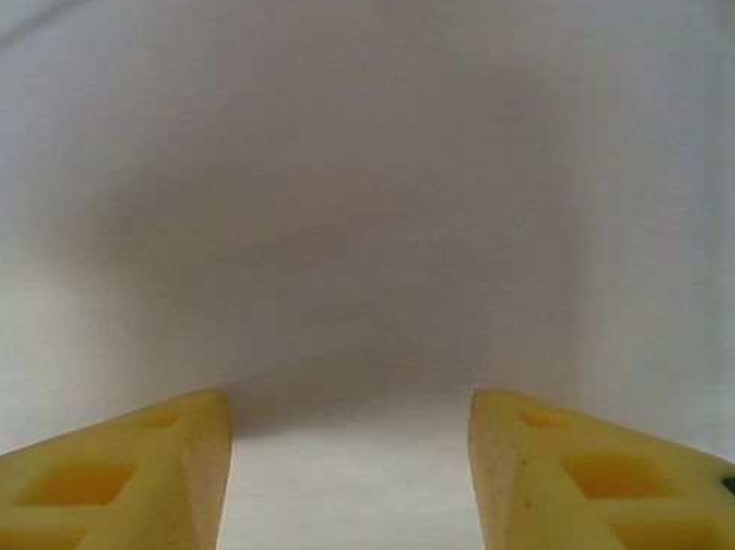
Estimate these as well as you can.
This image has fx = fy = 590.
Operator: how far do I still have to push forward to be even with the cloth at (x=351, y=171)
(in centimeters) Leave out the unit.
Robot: 1.5
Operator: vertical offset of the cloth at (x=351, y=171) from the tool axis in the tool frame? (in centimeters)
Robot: 3.7 up
